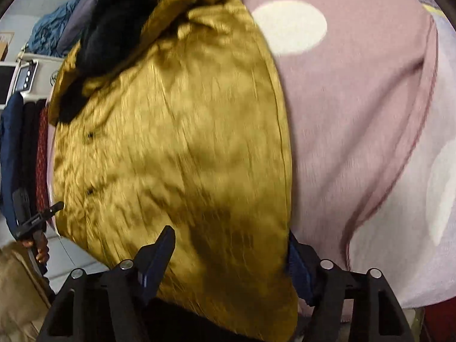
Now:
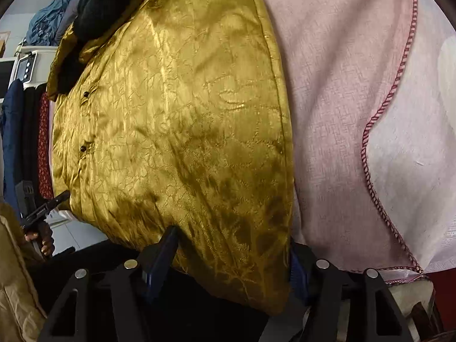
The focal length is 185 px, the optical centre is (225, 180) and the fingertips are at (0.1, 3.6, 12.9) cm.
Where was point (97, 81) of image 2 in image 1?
[101, 125]
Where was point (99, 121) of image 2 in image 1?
[107, 172]
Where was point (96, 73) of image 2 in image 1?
[101, 115]
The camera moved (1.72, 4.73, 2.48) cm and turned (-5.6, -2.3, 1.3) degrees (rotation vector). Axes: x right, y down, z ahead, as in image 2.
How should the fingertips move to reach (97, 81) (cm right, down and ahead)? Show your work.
In image 1: (101, 125)
Lens distortion: too large to triangulate
Depth by eye ≈ 17.6 cm
Right of the camera ≈ -17.2 cm
Down from the camera ≈ -13.3 cm
Offset = (right, down, depth) - fingertips = (-17.2, -13.3, 17.6) - (0.1, 3.6, 12.9) = (-17.3, -16.9, 4.7) cm
Between the fingers? no
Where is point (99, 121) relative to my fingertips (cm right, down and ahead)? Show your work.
In image 1: (107, 172)
Lens distortion: too large to triangulate
Depth by eye ≈ 17.1 cm
Right of the camera ≈ -14.7 cm
Down from the camera ≈ -6.9 cm
Offset = (right, down, depth) - fingertips = (-14.7, -6.9, 17.1) - (0.1, 3.6, 12.9) = (-14.8, -10.5, 4.2) cm
Between the fingers? no
